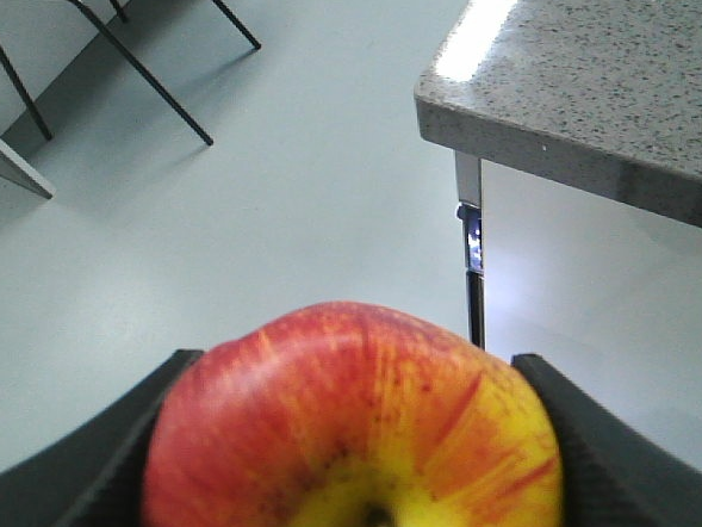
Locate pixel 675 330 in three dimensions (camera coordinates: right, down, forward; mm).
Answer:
(226, 47, 410)

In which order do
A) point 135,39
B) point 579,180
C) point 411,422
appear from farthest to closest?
1. point 135,39
2. point 579,180
3. point 411,422

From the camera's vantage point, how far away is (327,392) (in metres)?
0.082

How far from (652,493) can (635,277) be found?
0.349 metres

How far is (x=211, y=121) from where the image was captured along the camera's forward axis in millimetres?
1559

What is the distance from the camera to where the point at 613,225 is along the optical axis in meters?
0.353

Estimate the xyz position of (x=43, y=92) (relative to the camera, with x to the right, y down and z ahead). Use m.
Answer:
(-0.908, -0.507, 1.755)

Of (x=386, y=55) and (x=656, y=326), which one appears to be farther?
(x=386, y=55)

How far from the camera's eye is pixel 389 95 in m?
1.478

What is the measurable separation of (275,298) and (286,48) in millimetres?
766

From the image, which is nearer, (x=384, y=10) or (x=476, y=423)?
(x=476, y=423)

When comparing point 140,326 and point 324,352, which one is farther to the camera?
point 140,326

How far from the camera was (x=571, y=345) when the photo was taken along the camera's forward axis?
52.6 centimetres

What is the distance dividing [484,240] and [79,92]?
5.279 feet

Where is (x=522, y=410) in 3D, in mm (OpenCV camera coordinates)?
(26, 22, 88)

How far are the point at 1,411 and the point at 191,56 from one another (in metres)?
1.038

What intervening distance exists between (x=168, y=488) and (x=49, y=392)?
137.5 cm

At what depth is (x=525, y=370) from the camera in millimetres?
105

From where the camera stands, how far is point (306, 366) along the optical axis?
8.4cm

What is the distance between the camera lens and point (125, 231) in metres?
1.444

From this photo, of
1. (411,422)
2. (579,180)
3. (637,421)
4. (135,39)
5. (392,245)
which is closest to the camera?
(411,422)

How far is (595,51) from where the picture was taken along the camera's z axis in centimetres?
33.6

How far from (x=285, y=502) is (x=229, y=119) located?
1557mm
